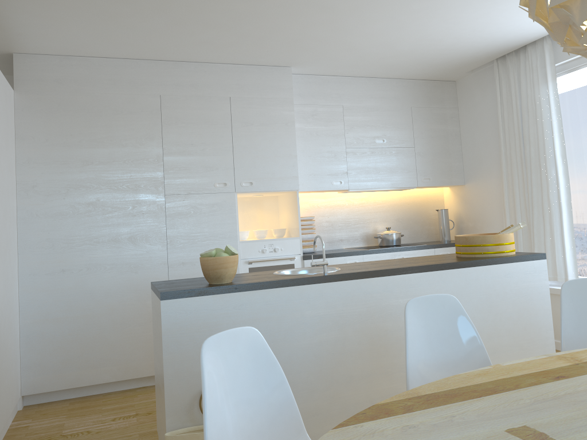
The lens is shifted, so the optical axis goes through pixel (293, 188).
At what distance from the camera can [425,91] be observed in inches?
215

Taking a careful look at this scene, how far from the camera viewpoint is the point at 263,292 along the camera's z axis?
2.60 metres

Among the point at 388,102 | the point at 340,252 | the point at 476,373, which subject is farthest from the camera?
the point at 388,102

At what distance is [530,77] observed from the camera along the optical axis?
453 cm

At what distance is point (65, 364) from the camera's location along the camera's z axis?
387cm

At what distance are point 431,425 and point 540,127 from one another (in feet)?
12.7

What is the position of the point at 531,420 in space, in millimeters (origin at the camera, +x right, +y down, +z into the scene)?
(568, 556, 1210)

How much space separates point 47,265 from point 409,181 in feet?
11.3

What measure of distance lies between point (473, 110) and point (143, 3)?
3568 mm

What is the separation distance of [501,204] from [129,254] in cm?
352

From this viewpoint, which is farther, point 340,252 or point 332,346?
point 340,252

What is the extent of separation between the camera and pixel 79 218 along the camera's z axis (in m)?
3.99

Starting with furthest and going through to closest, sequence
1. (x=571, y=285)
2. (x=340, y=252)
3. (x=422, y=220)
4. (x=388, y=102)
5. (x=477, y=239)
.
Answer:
(x=422, y=220) → (x=388, y=102) → (x=340, y=252) → (x=477, y=239) → (x=571, y=285)

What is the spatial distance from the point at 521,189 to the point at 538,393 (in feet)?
11.9

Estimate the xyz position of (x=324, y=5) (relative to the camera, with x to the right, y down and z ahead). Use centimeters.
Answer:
(21, -124, 344)

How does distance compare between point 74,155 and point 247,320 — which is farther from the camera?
point 74,155

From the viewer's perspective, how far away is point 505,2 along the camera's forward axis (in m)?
3.59

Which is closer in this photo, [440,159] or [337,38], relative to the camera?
[337,38]

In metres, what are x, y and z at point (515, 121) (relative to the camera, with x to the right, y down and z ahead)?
(2.06, -0.62, 4.71)

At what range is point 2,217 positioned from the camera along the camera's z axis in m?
3.31

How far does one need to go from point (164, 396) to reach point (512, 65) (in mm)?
4141

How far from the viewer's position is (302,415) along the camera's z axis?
261 cm

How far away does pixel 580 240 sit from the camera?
14.1 feet
